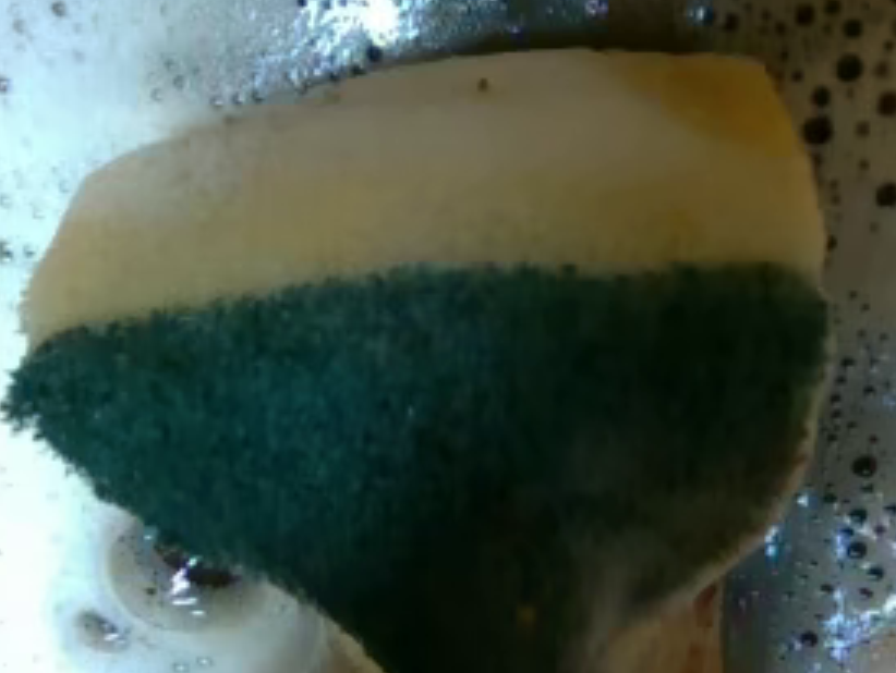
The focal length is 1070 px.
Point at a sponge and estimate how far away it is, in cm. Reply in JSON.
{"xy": [426, 325], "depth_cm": 6.9}
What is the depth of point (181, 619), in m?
0.112
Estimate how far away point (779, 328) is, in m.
0.075
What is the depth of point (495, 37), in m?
0.088
